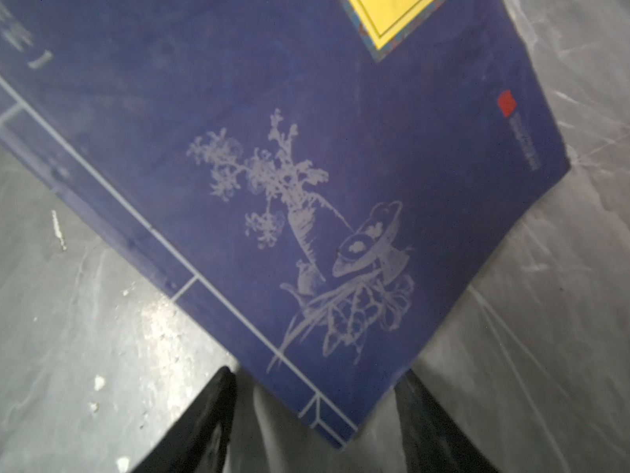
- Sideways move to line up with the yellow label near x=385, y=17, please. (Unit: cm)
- 2.7 cm right
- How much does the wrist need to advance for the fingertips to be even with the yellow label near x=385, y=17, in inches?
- 2.0 in
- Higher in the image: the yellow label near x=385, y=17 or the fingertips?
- the yellow label near x=385, y=17
